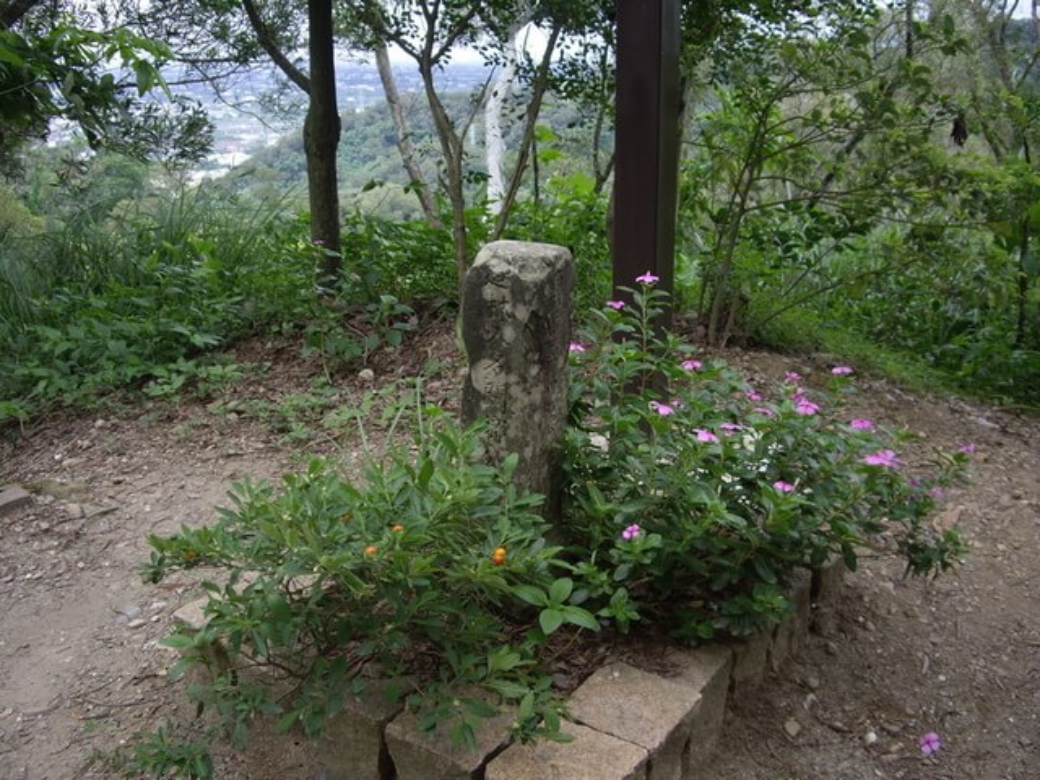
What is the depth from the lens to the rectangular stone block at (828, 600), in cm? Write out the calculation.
Edge pixels: (832, 560), (822, 634)
Physical span across the view ≈ 22.3 cm
Apparent span = √((832 - 822)² + (634 - 560)²) = 75 px
Focal length ≈ 1000 px
Depth = focal length × physical span / apparent span = 1000 × 22.3 / 75 = 297.3 cm
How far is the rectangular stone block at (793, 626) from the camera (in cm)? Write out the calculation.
Edge pixels: (809, 570), (776, 670)
Physical span across the view ≈ 29.7 cm
Apparent span = √((809 - 776)² + (670 - 570)²) = 105 px
Depth = focal length × physical span / apparent span = 1000 × 29.7 / 105 = 282.9 cm
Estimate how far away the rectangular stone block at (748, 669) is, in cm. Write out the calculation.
Edge pixels: (769, 631), (734, 699)
Physical span across the view ≈ 20.3 cm
Apparent span = √((769 - 734)² + (699 - 631)²) = 76 px
Depth = focal length × physical span / apparent span = 1000 × 20.3 / 76 = 267.1 cm
